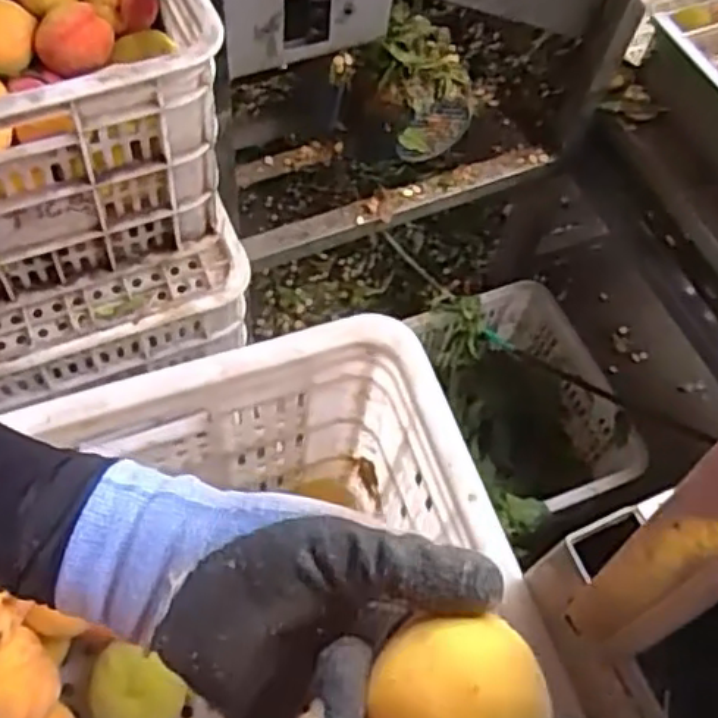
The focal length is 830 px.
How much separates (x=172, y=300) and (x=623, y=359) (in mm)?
1140

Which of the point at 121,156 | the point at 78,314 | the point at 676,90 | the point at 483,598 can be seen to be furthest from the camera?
the point at 676,90

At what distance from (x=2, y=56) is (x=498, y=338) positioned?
967mm

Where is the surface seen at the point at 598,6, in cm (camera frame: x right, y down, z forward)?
(30.9, -45.7, 104.5)

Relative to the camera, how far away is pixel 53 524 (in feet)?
1.079

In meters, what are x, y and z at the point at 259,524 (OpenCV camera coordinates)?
(-0.039, 0.062, 0.324)

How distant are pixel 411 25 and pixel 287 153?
275 millimetres

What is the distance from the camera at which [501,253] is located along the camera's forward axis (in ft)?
5.959

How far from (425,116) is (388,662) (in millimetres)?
985

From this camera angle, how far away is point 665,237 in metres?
1.426

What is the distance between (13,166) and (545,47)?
2.891 feet

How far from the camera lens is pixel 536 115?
132.2cm

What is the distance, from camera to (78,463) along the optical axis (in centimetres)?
34.4

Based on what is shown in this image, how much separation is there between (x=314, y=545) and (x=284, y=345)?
8.19 inches

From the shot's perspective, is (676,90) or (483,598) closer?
(483,598)

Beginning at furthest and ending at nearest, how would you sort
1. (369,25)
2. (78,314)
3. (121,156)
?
(369,25) → (78,314) → (121,156)

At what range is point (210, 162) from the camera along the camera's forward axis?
2.525ft

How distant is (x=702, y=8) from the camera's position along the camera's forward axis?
4.614ft

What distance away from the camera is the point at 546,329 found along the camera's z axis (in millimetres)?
1465

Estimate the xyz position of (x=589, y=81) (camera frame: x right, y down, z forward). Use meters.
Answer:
(0.332, -0.403, 1.180)

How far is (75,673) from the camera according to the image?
666mm

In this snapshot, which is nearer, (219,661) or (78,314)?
(219,661)

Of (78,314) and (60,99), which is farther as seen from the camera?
(78,314)
